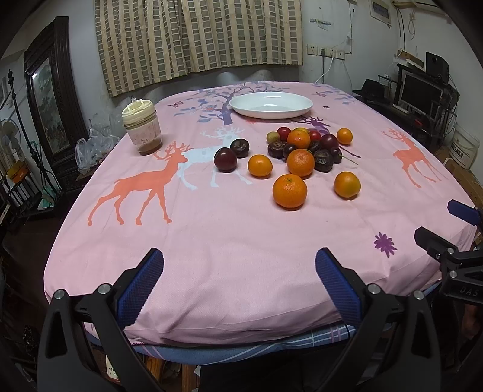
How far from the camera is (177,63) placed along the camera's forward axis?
859mm

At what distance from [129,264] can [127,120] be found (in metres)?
0.31

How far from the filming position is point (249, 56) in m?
0.97

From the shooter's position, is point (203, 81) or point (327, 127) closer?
point (327, 127)

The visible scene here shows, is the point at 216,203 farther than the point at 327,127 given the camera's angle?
No

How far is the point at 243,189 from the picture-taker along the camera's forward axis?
275mm

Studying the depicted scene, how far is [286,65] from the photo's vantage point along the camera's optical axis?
1.08m

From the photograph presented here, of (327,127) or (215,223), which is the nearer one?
(215,223)

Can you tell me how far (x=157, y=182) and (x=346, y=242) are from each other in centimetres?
30.4

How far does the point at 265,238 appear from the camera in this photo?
0.675 feet

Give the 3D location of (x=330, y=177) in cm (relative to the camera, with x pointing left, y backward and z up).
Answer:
(-14.8, -27.3, 3.3)

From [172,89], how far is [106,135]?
2.039 feet

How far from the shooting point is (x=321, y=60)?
1026mm

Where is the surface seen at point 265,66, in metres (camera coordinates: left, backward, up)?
(-0.195, -1.079, 0.949)

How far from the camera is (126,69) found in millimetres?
859

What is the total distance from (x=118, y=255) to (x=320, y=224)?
0.860ft

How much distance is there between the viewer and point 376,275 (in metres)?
0.14
